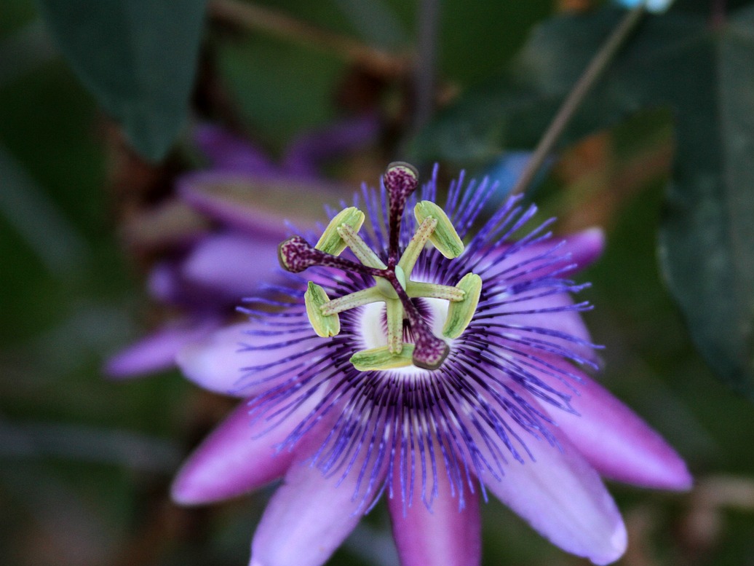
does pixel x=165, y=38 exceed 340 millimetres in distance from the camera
No.
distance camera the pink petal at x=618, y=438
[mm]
221 millimetres.
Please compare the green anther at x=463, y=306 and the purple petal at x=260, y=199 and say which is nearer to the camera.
The green anther.
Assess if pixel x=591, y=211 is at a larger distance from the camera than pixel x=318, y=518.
Yes.
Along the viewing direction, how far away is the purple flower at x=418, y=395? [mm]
234 millimetres.
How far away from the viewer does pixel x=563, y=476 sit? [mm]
220 millimetres.
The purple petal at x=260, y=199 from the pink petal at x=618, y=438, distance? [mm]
82 millimetres.
